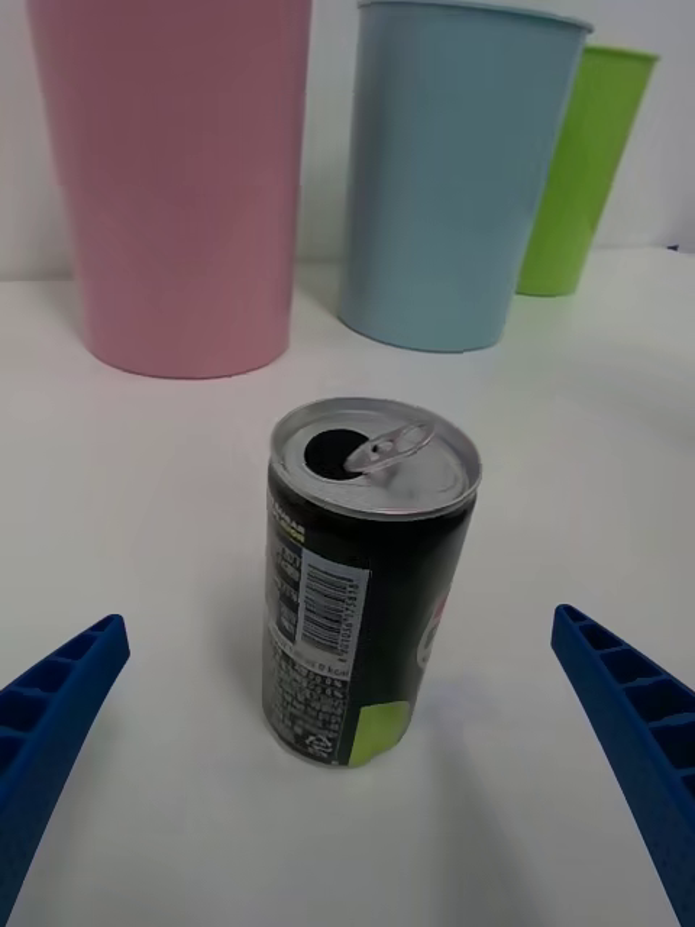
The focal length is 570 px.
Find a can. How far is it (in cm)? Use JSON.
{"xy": [368, 582], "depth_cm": 13.0}
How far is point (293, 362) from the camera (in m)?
0.43
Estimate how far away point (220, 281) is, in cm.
35.5
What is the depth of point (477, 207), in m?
0.41
